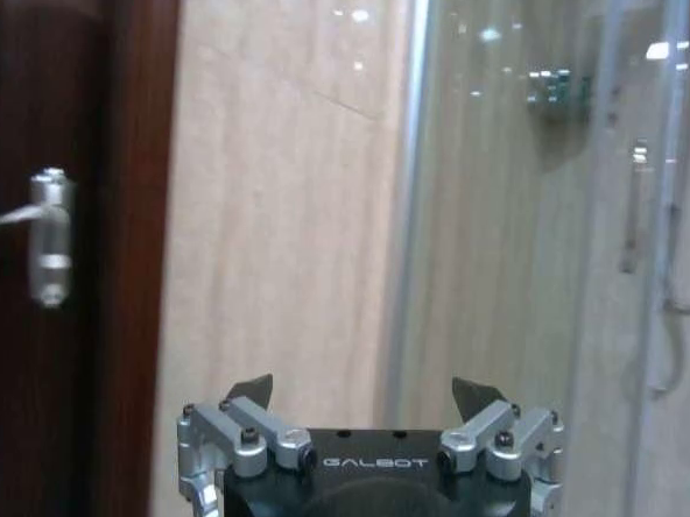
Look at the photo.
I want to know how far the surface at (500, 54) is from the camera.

81.1 cm

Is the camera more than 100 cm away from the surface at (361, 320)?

no

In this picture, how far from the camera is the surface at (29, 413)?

57.0 cm

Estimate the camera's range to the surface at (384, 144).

88.0 cm

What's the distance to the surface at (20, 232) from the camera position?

54.4 cm

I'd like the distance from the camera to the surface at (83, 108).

58.1 cm

